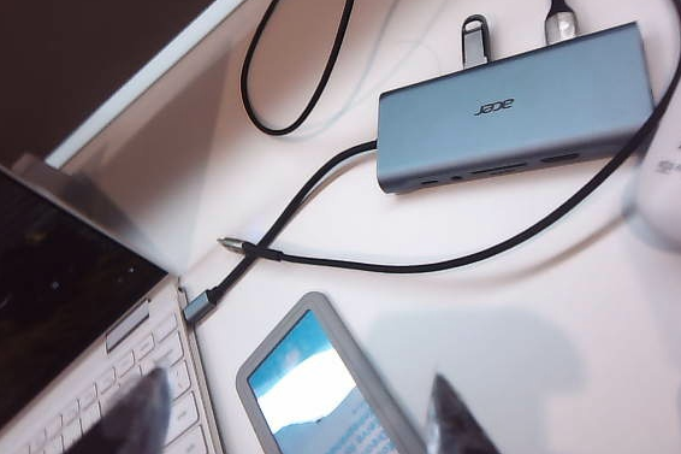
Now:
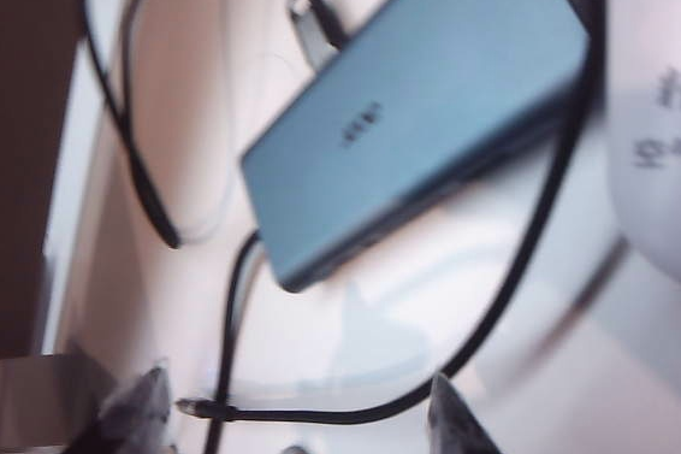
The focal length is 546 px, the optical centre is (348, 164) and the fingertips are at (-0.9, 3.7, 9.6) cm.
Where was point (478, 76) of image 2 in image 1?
[582, 109]
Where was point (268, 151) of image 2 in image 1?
[408, 98]
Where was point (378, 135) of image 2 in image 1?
[503, 116]
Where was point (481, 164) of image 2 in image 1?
[560, 155]
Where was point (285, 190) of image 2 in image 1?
[413, 125]
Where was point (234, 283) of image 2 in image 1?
[323, 172]
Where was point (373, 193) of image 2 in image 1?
[481, 147]
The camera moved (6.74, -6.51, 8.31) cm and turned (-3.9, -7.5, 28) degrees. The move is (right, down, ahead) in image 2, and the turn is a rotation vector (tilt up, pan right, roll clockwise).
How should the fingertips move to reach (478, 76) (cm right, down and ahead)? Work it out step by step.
Same point in image 1: (582, 109)
Lens distortion: small
Without the rotation = (582, 109) rotated by (3.9, 7.5, -28) degrees = (605, -62)
Parallax in y = -62 - 76 = -138 px
Pixels from centre = -62 - 164 = -226 px
Depth = (focal length * move down - pixels from centre * move ahead) / parallax = (546 * (-6.51) - (-226) * 8.31) / (-138) = (-3554.46 - (-1878.06)) / (-138) = -1676.4 / (-138) = 12.1 cm
Right of the camera = (x - centre x) * depth / focal length = (478 - 348) * 12.1 / 546 = 2.9 cm
Down from the camera = (y - centre y) * depth / focal length = (76 - 164) * 12.1 / 546 = -2.0 cm
Offset = (right, down, depth) - fingertips = (2.9, -2.0, 12.1) - (-0.9, 3.7, 9.6) = (3.8, -5.7, 2.5) cm
Is that point where the fingertips would close? no
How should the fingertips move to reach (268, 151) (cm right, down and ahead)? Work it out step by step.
Same point in image 1: (408, 98)
Lens distortion: small
Without the rotation = (408, 98) rotated by (3.9, 7.5, -28) degrees = (431, 21)
Parallax in x = 431 - 268 = 163 px
Pixels from centre = 431 - 348 = 83 px
Depth = (focal length * move right - pixels from centre * move ahead) / parallax = (546 * 6.74 - 83 * 8.31) / 163 = (3680.04 - 689.73) / 163 = 2990.31 / 163 = 18.3 cm
Right of the camera = (x - centre x) * depth / focal length = (268 - 348) * 18.3 / 546 = -2.7 cm
Down from the camera = (y - centre y) * depth / focal length = (151 - 164) * 18.3 / 546 = -0.4 cm
Offset = (right, down, depth) - fingertips = (-2.7, -0.4, 18.3) - (-0.9, 3.7, 9.6) = (-1.8, -4.1, 8.7) cm
Is that point where the fingertips would close? no
